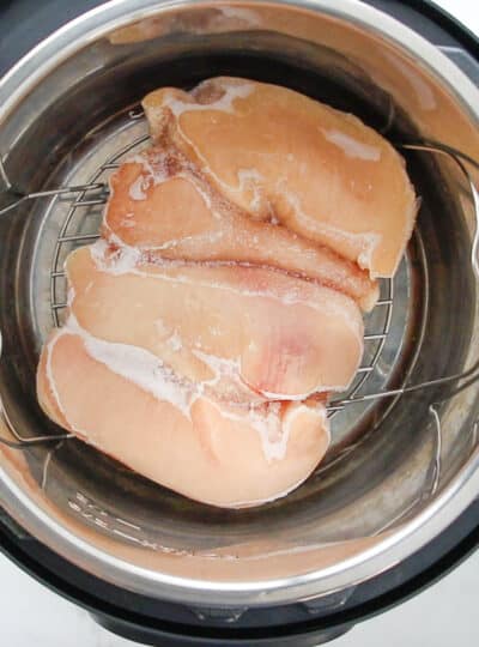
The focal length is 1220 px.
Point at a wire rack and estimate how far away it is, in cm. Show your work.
Position in the image: (101, 199)
Endpoints: (65, 221), (383, 345)
Size in the image = √((383 - 65)² + (345 - 221)²) = 341 px
Real size ≈ 17.8 cm
Depth = focal length × real size / size in the image = 1220 × 17.8 / 341 = 63.7 cm
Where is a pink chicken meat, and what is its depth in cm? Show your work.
Position in the image: (228, 290)
Endpoints: (149, 477), (310, 100)
Size in the image = √((310 - 149)² + (477 - 100)²) = 410 px
Real size ≈ 19.2 cm
Depth = focal length × real size / size in the image = 1220 × 19.2 / 410 = 57.1 cm
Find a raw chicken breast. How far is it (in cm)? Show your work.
Position in the image: (219, 321)
Endpoints: (68, 280), (361, 357)
Size in the image = √((361 - 68)² + (357 - 280)²) = 303 px
Real size ≈ 14.1 cm
Depth = focal length × real size / size in the image = 1220 × 14.1 / 303 = 56.8 cm
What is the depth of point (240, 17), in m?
0.541
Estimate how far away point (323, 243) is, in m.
0.573
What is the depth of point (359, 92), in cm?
59.3
